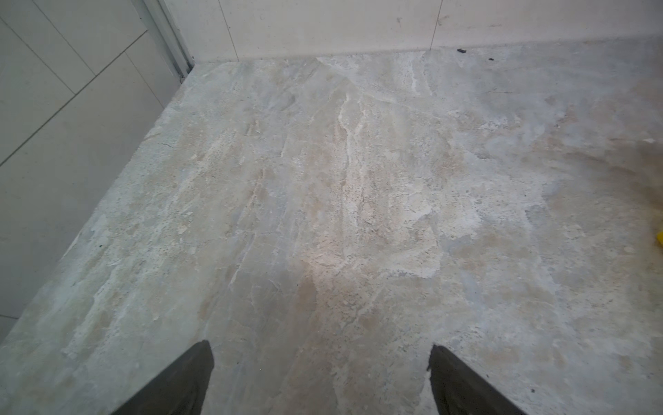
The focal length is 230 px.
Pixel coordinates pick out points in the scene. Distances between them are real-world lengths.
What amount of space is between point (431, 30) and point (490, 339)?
35.4 cm

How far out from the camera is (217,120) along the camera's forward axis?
280mm

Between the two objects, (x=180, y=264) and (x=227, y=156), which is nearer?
(x=180, y=264)

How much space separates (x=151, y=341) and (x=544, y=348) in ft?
0.795

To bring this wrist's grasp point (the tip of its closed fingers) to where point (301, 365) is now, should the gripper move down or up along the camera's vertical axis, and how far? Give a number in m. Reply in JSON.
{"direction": "down", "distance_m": 0.035}

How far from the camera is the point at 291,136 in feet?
0.812

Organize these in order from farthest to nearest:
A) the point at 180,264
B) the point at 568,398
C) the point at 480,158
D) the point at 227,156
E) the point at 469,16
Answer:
the point at 469,16 > the point at 227,156 > the point at 480,158 > the point at 180,264 > the point at 568,398

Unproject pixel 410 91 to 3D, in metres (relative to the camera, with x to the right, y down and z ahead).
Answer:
(0.098, -0.131, 0.269)

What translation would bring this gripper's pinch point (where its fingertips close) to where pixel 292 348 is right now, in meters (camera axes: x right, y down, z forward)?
(-0.020, 0.028, 0.050)

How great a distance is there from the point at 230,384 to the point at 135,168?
23.4 cm

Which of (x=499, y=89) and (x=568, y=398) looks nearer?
(x=568, y=398)

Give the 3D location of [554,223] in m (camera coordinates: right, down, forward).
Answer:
(0.168, 0.008, 0.170)

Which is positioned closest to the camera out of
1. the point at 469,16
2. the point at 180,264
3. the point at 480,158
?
the point at 180,264

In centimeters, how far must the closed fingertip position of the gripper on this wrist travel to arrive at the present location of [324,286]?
6.8

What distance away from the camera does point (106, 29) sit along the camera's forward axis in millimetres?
278

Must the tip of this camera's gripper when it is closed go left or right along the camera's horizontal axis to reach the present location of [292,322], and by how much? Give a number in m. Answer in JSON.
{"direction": "left", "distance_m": 0.021}

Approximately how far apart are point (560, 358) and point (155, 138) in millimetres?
400

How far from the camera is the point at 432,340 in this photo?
0.140m

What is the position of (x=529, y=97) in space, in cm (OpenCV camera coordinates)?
(21.4, -11.2, 24.3)

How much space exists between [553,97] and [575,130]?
0.048 metres

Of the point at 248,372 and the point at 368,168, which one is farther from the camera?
the point at 368,168

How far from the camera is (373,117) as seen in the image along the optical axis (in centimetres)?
25.0

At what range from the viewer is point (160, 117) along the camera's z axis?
0.302 meters

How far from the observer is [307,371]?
138mm

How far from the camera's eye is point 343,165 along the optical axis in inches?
8.56

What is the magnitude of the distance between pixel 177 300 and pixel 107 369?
51 mm

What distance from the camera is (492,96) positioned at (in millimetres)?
249
